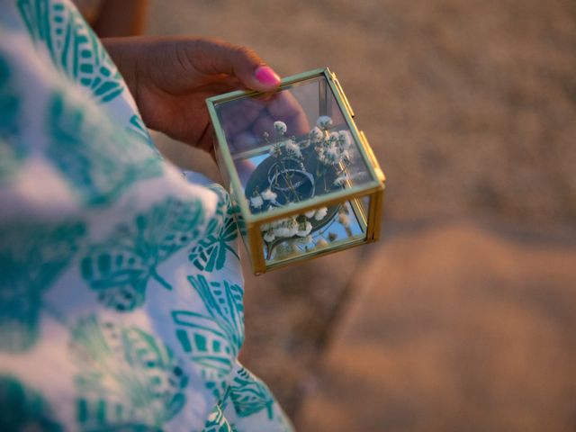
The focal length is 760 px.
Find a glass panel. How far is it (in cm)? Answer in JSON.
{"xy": [291, 146], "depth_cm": 32.4}
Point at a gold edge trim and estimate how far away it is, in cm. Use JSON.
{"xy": [313, 205], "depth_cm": 29.4}
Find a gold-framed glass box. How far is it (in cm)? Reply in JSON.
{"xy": [296, 169], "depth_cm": 32.1}
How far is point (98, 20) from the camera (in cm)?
44.4
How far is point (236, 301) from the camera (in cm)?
29.4
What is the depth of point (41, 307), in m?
0.25
